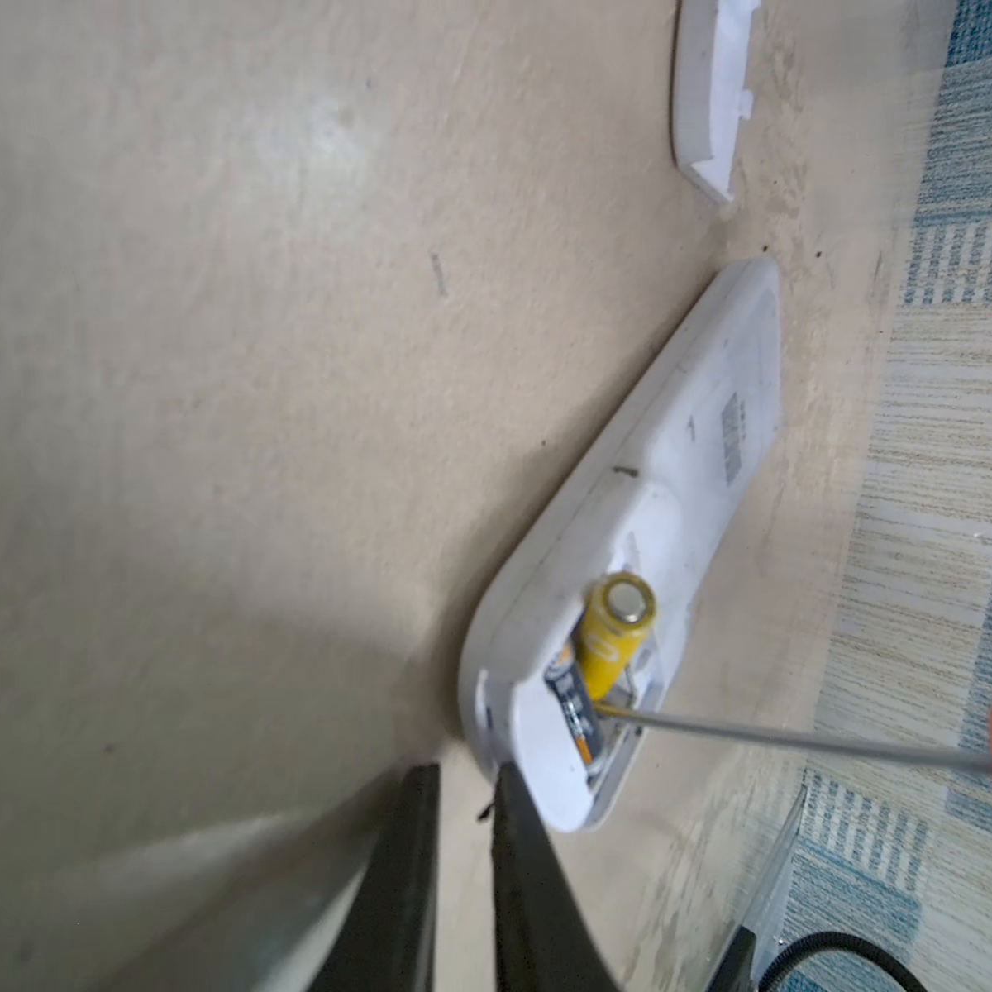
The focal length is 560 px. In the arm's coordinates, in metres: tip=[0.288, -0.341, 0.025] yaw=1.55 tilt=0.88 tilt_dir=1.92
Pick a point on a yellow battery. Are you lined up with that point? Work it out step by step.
Yellow battery: at (615, 635)
Spot straight below the gripper: (424, 776)
Gap right in the image: about 0.024 m
Gap up in the image: about 0.023 m
Image right, in the arm's axes = (cos(yaw), sin(yaw)) = (cos(1.55), sin(1.55)) = (0.021, 1.000)
Image up, in the arm's axes = (-sin(yaw), cos(yaw)) = (-1.000, 0.021)
Move = gap right * image right + gap up * image up = 0.024 * (0.021, 1.000) + 0.023 * (-1.000, 0.021) = (-0.022, 0.024) m
New position = tip + move = (0.288, -0.341) + (-0.022, 0.024) = (0.266, -0.317) m
Length of the move = sqrt((-0.022)^2 + 0.024^2) = 0.033 m
Lined up (within 0.02 m)? 0.033 >= 0.02, so no
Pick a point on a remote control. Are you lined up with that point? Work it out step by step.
Remote control: at (673, 531)
Spot straight below the gripper: (424, 776)
Gap right in the image: about 0.056 m
Gap up in the image: about 0.034 m
Image right, in the arm's axes = (cos(yaw), sin(yaw)) = (cos(1.55), sin(1.55)) = (0.021, 1.000)
Image up, in the arm's axes = (-sin(yaw), cos(yaw)) = (-1.000, 0.021)
Move = gap right * image right + gap up * image up = 0.056 * (0.021, 1.000) + 0.034 * (-1.000, 0.021) = (-0.033, 0.057) m
New position = tip + move = (0.288, -0.341) + (-0.033, 0.057) = (0.255, -0.284) m
Length of the move = sqrt((-0.033)^2 + 0.057^2) = 0.066 m
Lined up (within 0.02 m)? 0.066 >= 0.02, so no
